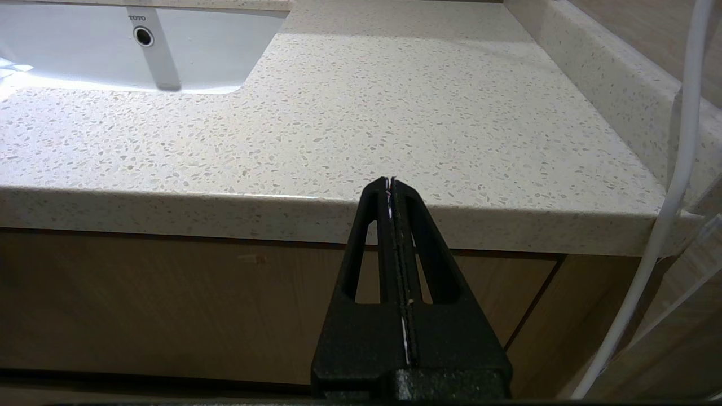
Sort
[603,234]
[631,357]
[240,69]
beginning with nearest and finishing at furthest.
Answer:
[603,234]
[631,357]
[240,69]

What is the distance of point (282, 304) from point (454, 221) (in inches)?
6.86

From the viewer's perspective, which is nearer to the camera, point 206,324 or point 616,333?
point 616,333

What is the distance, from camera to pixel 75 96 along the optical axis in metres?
0.301

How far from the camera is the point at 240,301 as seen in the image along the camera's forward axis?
12.46 inches

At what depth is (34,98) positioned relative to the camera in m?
0.300

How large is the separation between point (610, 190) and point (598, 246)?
0.118ft

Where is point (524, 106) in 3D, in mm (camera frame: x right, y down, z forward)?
(138, -83, 308)

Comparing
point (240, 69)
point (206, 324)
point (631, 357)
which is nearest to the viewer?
point (631, 357)

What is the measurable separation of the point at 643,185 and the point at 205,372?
46.6cm

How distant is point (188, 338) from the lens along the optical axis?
368 millimetres

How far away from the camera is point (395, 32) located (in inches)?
17.17

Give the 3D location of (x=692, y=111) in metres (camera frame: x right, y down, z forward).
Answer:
(0.187, -0.052, 0.203)

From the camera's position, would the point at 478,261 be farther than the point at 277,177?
Yes

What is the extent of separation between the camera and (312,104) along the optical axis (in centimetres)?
30.3

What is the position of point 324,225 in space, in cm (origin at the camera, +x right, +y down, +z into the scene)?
(-2.4, 1.4, 23.0)

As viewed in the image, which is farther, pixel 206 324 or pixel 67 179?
pixel 206 324

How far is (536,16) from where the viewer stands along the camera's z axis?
432 millimetres

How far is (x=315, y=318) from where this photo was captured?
0.330 m

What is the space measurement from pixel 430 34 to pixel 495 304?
315 millimetres

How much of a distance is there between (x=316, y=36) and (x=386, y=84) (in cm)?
14.8

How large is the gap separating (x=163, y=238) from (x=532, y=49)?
41.4 cm

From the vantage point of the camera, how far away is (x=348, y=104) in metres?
0.303
